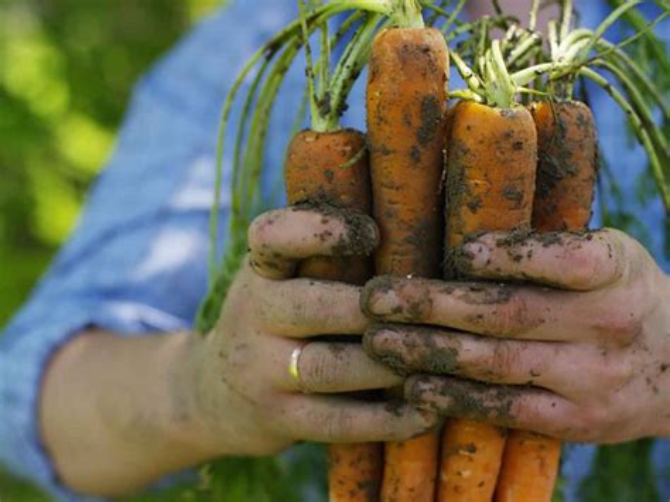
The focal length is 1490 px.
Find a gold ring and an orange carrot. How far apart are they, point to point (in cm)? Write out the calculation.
Gold ring: pixel (296, 365), depth ≈ 62.7 cm
Orange carrot: pixel (564, 166), depth ≈ 63.1 cm
Offset across the image ≈ 14.2 cm
Depth offset = 63.1 − 62.7 = 0.4 cm
Distance = √(offset across the image² + depth offset²) = √(14.2² + 0.4²) = 14.2 cm
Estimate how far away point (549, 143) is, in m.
0.628
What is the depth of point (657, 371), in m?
0.622
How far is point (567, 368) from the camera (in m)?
0.601
